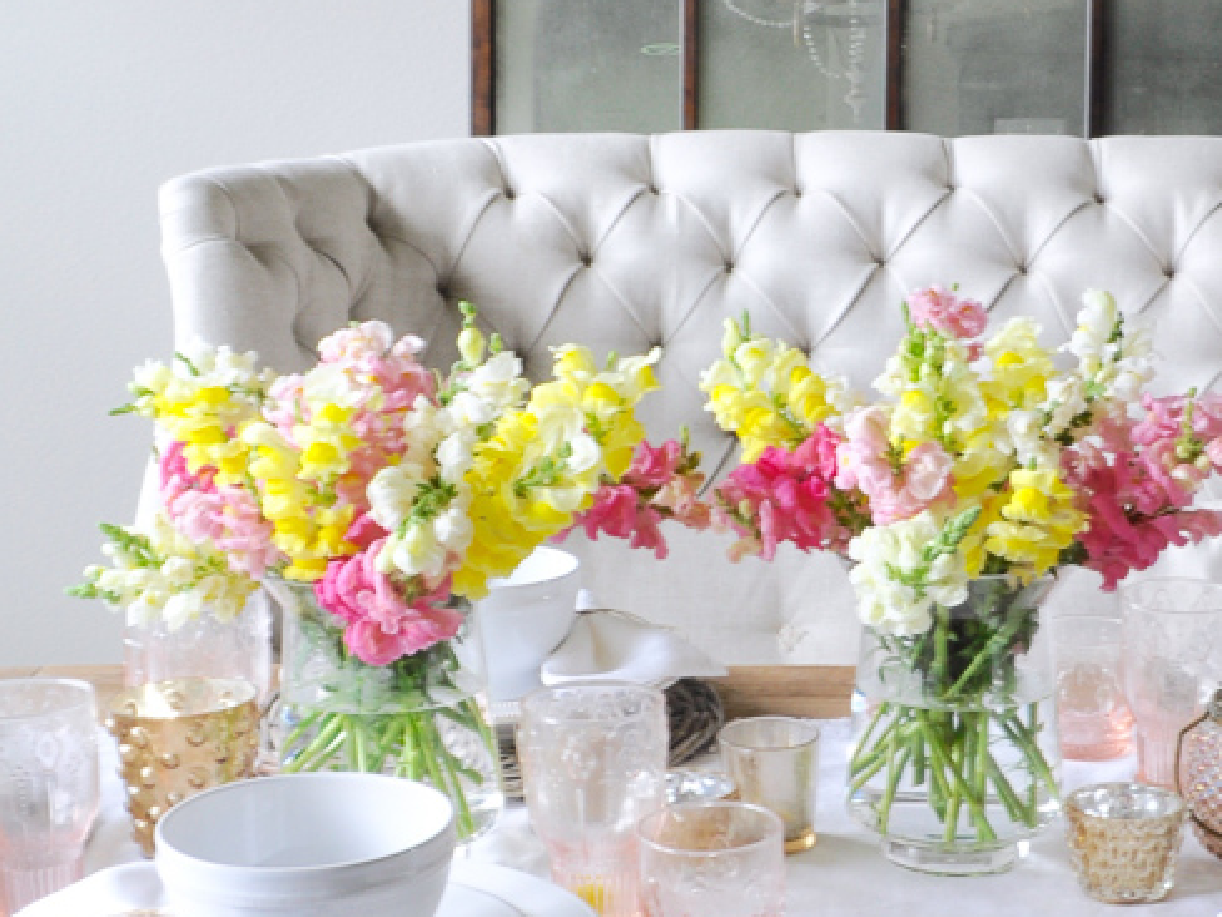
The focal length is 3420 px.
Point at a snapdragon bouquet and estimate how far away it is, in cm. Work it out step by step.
Location: (379, 524)
Opposite edges: (78, 592), (687, 457)
Span in the image = √((687 - 78)² + (592 - 457)²) = 624 px
Actual span ≈ 36.1 cm
Depth = focal length × actual span / span in the image = 3420 × 36.1 / 624 = 197.9 cm
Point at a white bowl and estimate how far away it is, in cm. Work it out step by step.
Location: (311, 878)
Opposite edges: (156, 865), (444, 885)
Span in the image = √((444 - 156)² + (885 - 865)²) = 289 px
Actual span ≈ 14.8 cm
Depth = focal length × actual span / span in the image = 3420 × 14.8 / 289 = 175.1 cm
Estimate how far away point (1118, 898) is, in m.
2.095
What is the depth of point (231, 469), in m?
1.974
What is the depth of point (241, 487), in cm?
197.7
